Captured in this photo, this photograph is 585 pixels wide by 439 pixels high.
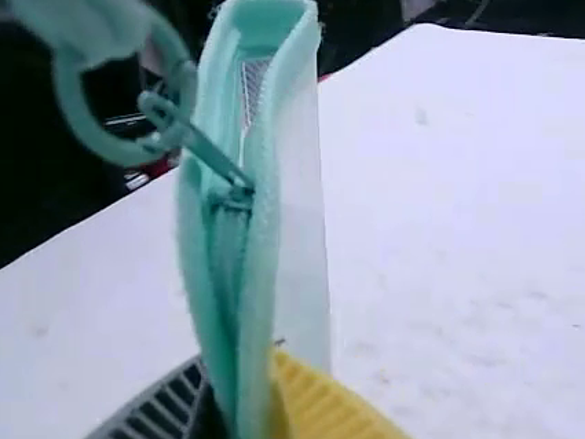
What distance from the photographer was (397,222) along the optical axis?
442mm

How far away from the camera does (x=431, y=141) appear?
20.92 inches

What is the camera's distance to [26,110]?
0.64m

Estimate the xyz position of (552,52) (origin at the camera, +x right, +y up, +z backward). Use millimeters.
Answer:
(256, 163, -628)

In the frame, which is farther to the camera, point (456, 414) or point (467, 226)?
point (467, 226)

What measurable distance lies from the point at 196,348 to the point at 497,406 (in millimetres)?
175

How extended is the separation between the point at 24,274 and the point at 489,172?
1.208 ft

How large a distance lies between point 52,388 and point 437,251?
0.26m

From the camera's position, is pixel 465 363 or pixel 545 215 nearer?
pixel 465 363

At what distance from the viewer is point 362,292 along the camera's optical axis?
0.39 meters

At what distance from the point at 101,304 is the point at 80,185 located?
0.36 meters

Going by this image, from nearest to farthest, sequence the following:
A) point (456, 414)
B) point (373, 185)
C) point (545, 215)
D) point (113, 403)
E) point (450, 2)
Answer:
point (456, 414)
point (113, 403)
point (545, 215)
point (373, 185)
point (450, 2)

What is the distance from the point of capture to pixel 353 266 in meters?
0.41

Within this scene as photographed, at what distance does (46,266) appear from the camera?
0.49 meters

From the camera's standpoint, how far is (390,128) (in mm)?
568

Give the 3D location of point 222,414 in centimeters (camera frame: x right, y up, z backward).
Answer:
(-1.4, -3.9, -12.3)

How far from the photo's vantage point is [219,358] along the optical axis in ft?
0.41

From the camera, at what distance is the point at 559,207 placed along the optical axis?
1.367 feet

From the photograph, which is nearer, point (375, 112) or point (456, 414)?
point (456, 414)

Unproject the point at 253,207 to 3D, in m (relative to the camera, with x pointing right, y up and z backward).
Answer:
(-0.008, 0.003, -0.129)

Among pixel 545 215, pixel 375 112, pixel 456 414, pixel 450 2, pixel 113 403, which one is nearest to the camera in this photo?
pixel 456 414

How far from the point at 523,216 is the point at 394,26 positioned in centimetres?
203.9

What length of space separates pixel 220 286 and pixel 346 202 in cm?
35.8
